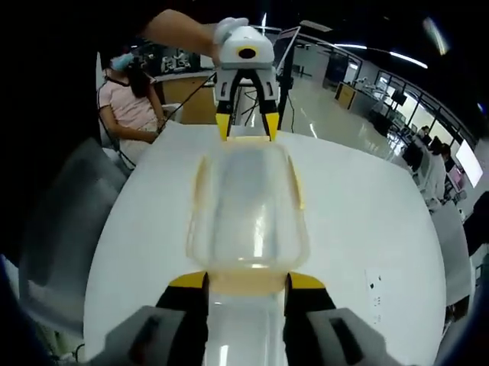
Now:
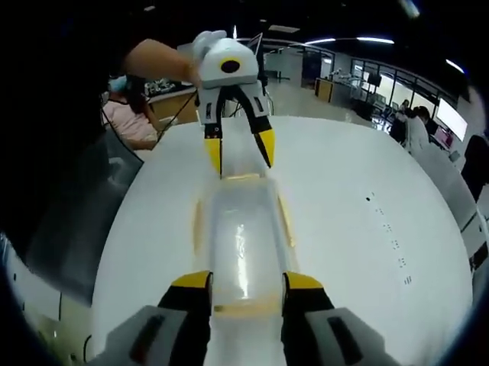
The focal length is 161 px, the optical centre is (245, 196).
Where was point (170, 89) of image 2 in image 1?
[184, 69]
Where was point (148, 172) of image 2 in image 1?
[129, 201]
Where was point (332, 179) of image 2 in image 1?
[343, 256]
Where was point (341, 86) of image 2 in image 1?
[363, 95]
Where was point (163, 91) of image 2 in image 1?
[177, 70]
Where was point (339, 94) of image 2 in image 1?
[360, 103]
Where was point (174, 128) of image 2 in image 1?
[171, 130]
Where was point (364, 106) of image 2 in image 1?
[383, 120]
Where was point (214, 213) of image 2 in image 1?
hidden
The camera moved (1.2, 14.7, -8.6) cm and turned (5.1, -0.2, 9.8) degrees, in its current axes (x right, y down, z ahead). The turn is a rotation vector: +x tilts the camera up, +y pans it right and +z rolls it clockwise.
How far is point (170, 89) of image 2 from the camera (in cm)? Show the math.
Same point in image 1: (184, 69)
Lens distortion: too large to triangulate
Estimated depth ≈ 161.6 cm
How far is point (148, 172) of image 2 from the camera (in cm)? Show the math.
Same point in image 1: (129, 201)
Lens distortion: too large to triangulate
Estimated depth ≈ 38.0 cm
